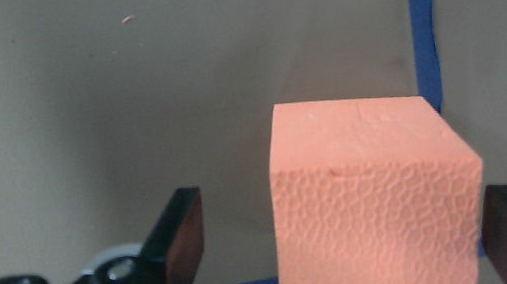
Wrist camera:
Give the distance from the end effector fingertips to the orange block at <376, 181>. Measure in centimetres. 3 centimeters
